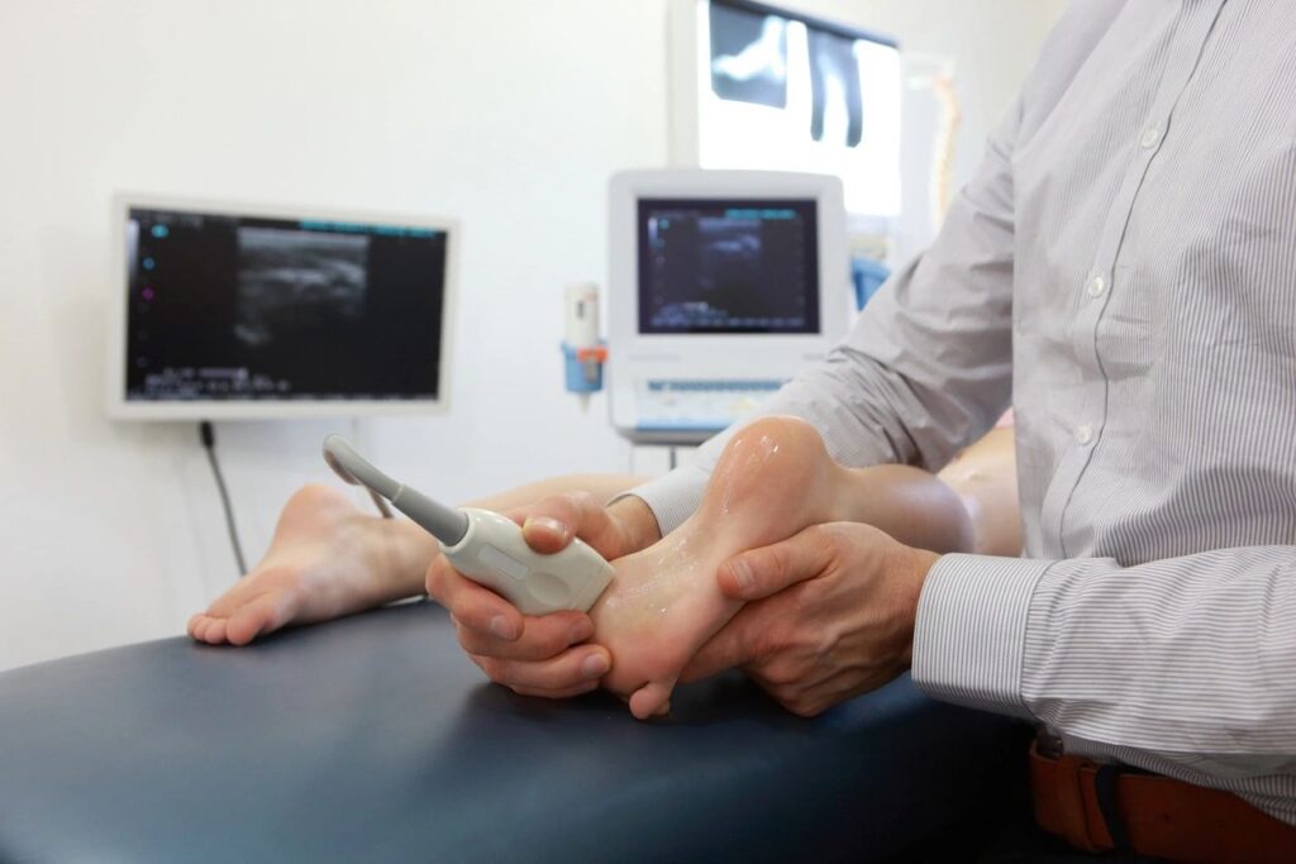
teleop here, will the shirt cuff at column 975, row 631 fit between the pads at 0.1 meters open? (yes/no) yes
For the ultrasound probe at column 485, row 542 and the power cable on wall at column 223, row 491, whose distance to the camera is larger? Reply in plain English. The power cable on wall lies farther out.
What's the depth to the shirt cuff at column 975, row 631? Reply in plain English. It's roughly 1.02 meters from the lens.
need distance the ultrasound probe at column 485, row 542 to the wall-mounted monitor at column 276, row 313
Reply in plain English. approx 1.14 meters
